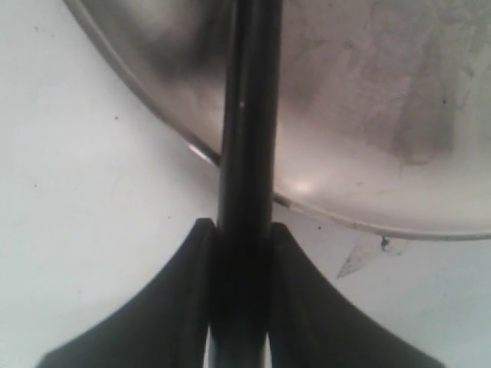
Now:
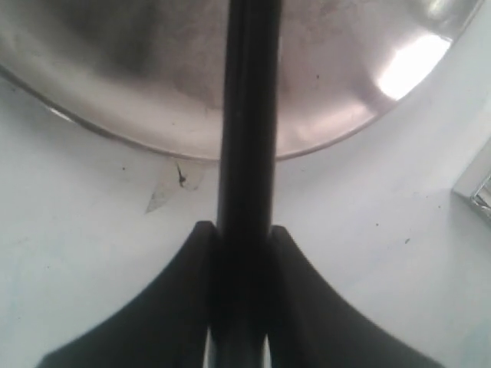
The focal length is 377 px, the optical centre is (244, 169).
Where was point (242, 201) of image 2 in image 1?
moved
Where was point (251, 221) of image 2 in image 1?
moved
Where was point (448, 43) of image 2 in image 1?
out of view
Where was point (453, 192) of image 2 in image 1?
out of view
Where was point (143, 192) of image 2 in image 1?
[337, 254]
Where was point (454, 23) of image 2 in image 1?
out of view
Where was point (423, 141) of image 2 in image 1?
out of view
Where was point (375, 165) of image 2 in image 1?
out of view
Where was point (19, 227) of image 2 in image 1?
hidden
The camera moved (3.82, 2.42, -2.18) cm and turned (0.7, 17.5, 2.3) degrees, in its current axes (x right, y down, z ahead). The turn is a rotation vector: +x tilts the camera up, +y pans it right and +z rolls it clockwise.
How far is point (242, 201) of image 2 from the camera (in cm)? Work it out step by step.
Same point in image 1: it moved, so can't triangulate
Depth ≈ 11.0 cm
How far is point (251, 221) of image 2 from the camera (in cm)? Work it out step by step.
Same point in image 1: it moved, so can't triangulate
Depth ≈ 10.9 cm
